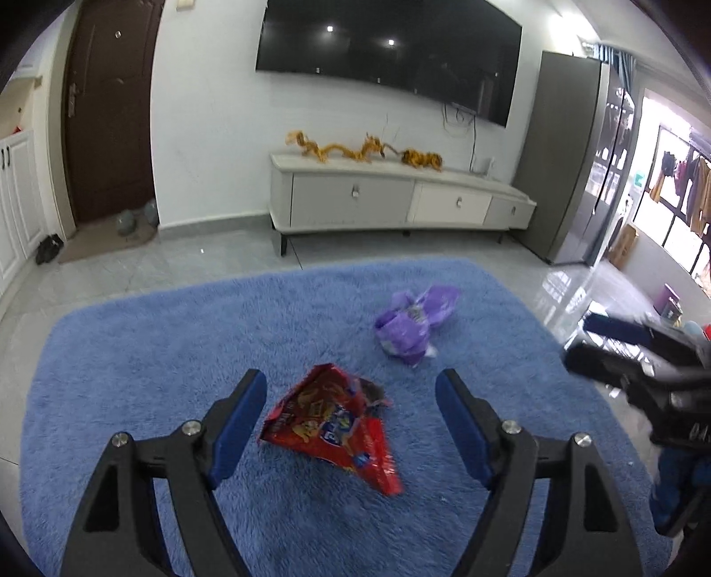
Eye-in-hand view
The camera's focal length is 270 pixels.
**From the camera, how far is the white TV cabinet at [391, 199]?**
1.222 meters

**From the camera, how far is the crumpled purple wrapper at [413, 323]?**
0.199 meters

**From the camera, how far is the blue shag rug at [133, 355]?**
0.177 meters

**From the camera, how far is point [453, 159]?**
1.505 meters

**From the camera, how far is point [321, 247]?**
1.307 meters

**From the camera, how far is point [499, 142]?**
1.535 meters

